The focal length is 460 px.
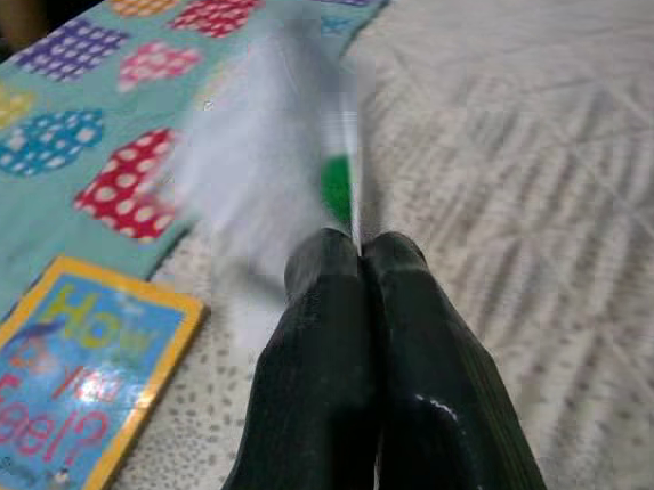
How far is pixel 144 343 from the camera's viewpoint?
0.39m

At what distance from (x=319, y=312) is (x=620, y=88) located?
610 millimetres

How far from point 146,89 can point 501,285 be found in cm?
52.5

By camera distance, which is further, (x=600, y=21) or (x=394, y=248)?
(x=600, y=21)

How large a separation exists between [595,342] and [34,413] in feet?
1.43

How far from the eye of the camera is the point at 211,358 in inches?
15.04

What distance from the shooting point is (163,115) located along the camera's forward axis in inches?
23.04

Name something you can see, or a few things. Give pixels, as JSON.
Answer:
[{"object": "crumpled white wrapper", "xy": [269, 158]}]

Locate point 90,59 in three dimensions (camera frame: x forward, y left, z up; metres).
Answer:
(0.696, 0.365, 0.286)

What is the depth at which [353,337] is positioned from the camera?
0.209 feet

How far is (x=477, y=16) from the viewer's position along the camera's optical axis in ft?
2.17

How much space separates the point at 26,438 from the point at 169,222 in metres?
0.22

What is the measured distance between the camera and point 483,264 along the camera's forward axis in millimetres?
406

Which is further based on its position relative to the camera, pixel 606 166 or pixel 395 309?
pixel 606 166

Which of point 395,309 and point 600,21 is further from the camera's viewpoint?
point 600,21

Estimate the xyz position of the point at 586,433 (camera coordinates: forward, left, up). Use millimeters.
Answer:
(316, -175, -127)

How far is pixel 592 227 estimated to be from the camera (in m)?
0.42

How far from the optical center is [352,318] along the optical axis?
2.62 inches
